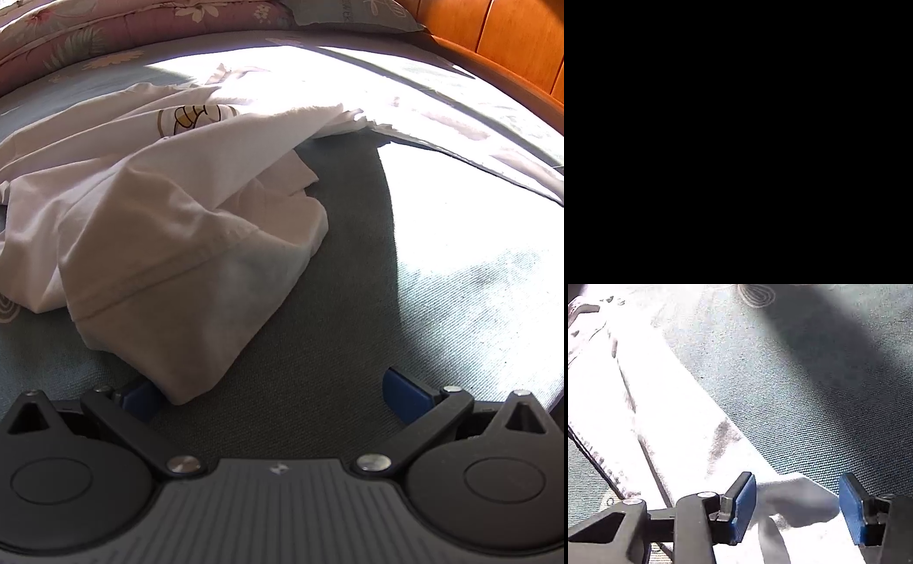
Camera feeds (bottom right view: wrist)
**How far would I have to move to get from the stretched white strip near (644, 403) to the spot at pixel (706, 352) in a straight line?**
64 millimetres

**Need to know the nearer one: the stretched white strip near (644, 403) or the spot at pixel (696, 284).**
the stretched white strip near (644, 403)

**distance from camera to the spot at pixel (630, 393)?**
265 millimetres

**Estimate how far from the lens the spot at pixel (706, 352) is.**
269 millimetres

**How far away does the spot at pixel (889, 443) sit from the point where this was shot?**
163 millimetres

